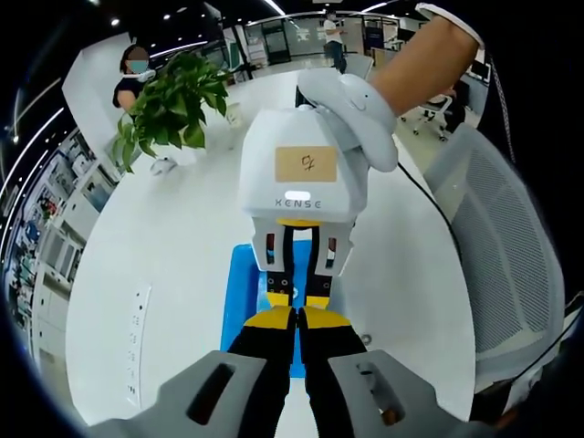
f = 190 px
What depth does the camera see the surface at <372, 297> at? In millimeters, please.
The surface at <372, 297> sits about 235mm away.

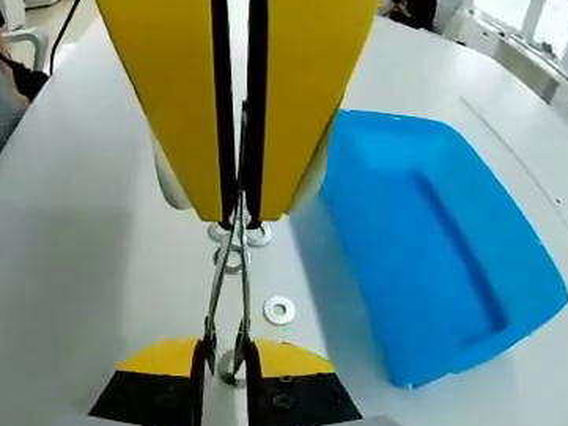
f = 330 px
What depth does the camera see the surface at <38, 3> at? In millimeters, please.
The surface at <38, 3> sits about 2535mm away.

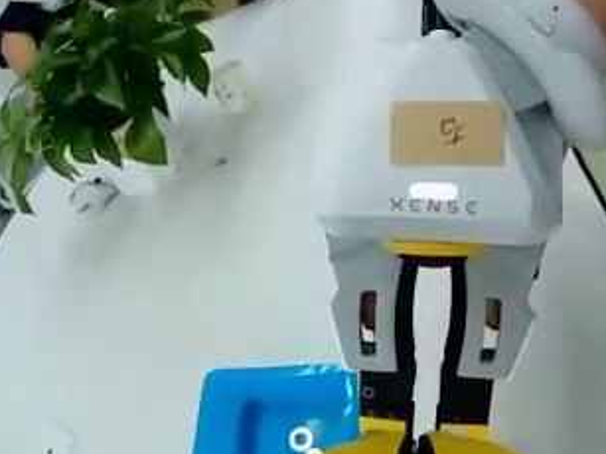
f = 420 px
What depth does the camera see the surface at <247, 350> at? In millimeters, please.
The surface at <247, 350> sits about 376mm away.

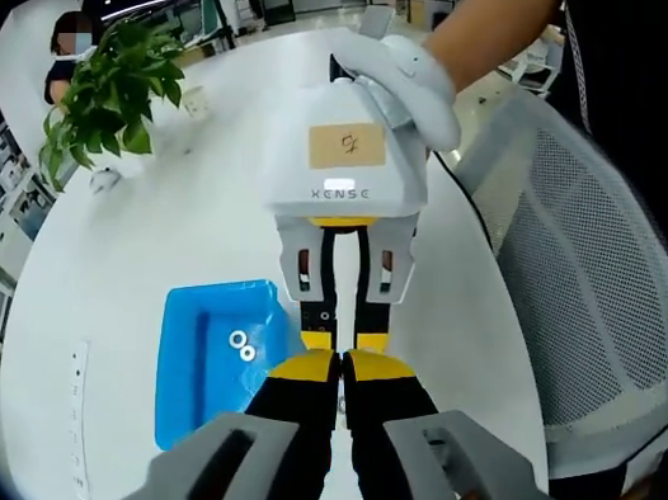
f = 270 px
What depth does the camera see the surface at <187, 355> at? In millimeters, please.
The surface at <187, 355> sits about 237mm away.

